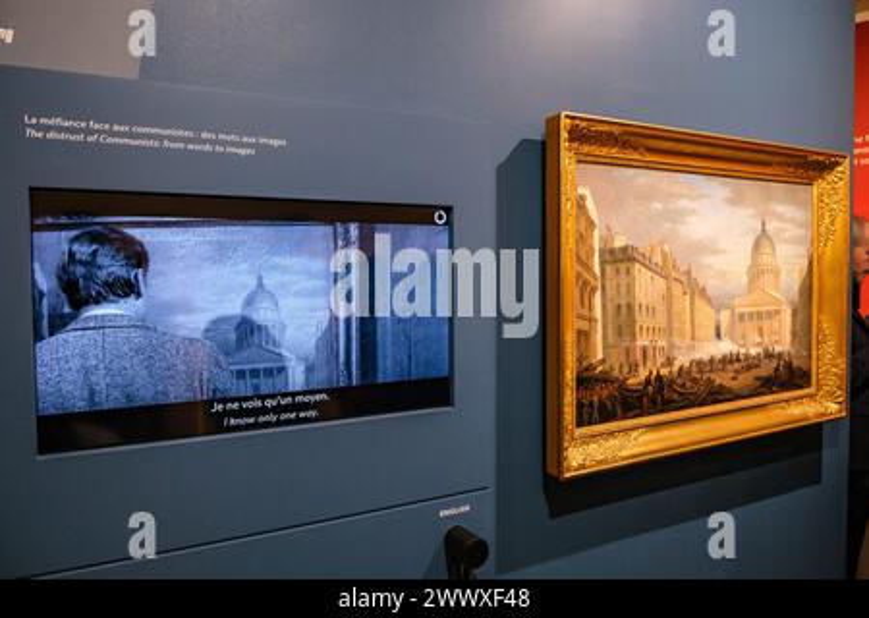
Q1. Give me the depth of the gold ornate picture frame at pixel column 684, row 321.
A) 103 cm
B) 148 cm
C) 71 cm
A1. B) 148 cm

Q2. The point at column 734, row 491 farther than the point at column 533, row 294 by?
A) 30 cm
B) 43 cm
C) 21 cm
A2. A) 30 cm

Q3. For this image, determine the depth of the flat video screen at pixel column 228, row 313.
A) 52 cm
B) 110 cm
A3. B) 110 cm

